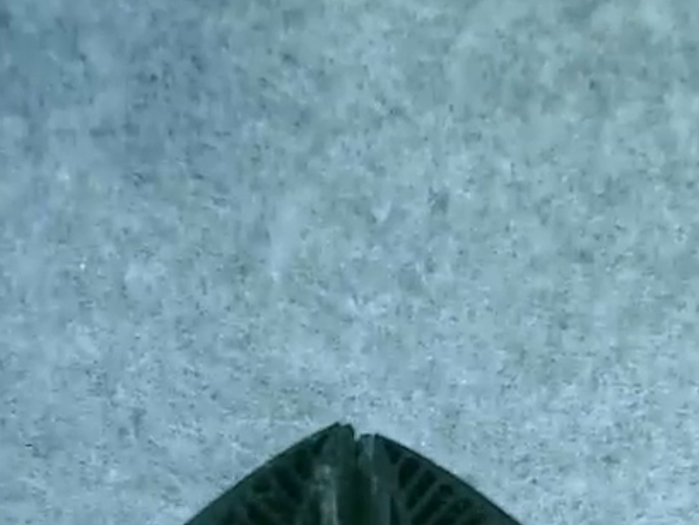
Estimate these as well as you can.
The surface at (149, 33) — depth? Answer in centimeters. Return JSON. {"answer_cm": 17.3}
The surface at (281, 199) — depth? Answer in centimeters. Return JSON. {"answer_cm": 18.0}
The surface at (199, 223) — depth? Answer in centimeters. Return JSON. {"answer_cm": 18.2}
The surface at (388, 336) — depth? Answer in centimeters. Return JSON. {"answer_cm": 18.5}
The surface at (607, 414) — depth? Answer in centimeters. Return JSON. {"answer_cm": 18.6}
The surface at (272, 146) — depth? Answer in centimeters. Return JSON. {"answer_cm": 17.7}
